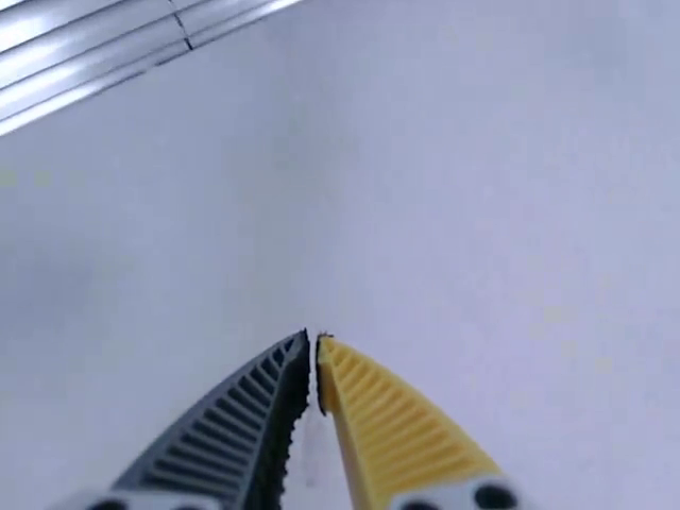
What distance separates the surface at 120,121 from the surface at 565,444? Measure in millimetres. Roughly is fine. Number only. 305
Depth reading at the surface at 222,63? Measure in millimetres. Roughly is fine. Number only. 296
From the surface at 222,63, how far is the surface at 24,401? Measure in millimetres. Roughly is fine. Number only. 219
distance from camera to the surface at 565,444? Measure in millimetres. Roughly is fine. Number only. 247
Tell me the distance from the viewpoint to the surface at 371,214. Measure in millimetres. Roughly is fine. Number only. 276
Distance between the surface at 371,214 and the surface at 456,99 please
Measure in millimetres. Roughly is fine. Number only. 91
The surface at 24,401 — depth? Measure in millimetres. Roughly is fine. Number only. 247
What's the distance to the surface at 121,23 from the camera position? Measure in millimetres. Roughly is fine. Number only. 287
